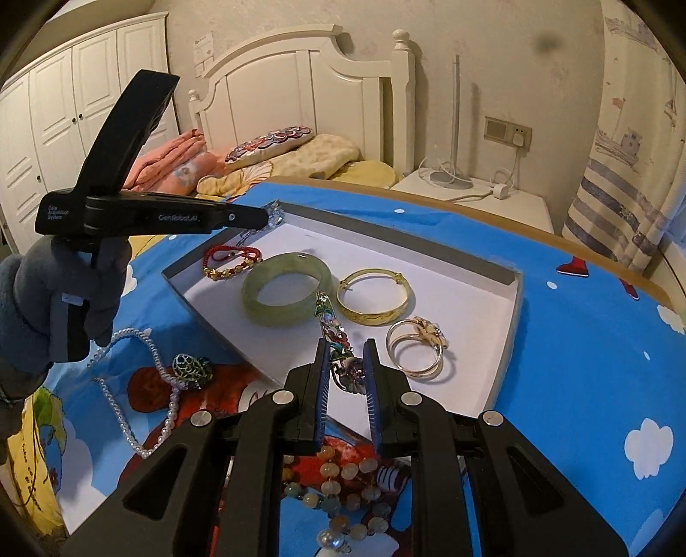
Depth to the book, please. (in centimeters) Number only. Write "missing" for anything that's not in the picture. missing
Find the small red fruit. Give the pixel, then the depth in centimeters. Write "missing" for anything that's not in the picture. missing
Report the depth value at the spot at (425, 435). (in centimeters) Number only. 6.1
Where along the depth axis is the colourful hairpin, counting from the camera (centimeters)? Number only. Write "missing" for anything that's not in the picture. 14.6
